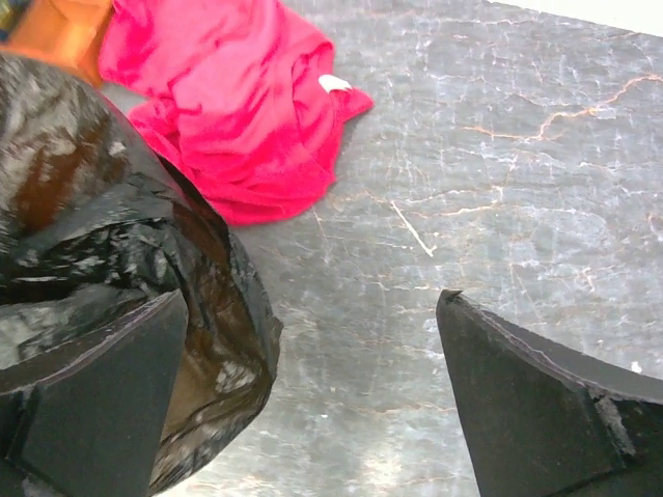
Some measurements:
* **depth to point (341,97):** 46.4 cm
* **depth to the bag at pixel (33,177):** 22.5 cm
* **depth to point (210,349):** 18.9 cm
